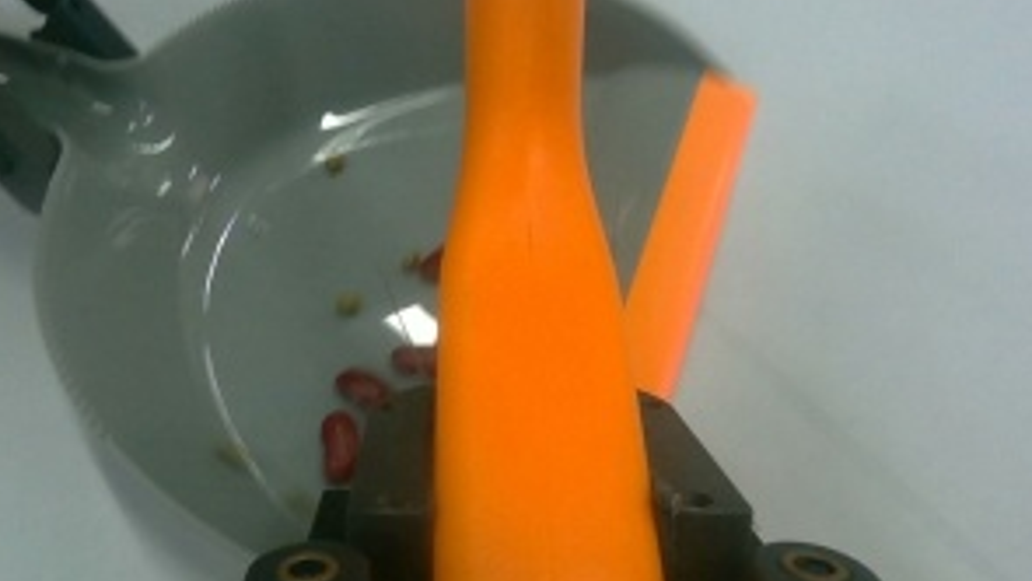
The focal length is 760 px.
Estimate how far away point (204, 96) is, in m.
0.209
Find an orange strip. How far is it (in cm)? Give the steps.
Location: (687, 232)
Opposite edges: (651, 224), (715, 243)
Size in the image = √((715 − 651)² + (243 − 224)²) = 67 px
Physical size ≈ 1.7 cm
Depth = focal length × physical size / size in the image = 760 × 1.7 / 67 = 19.3 cm
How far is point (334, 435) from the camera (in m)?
0.180
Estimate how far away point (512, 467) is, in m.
0.079
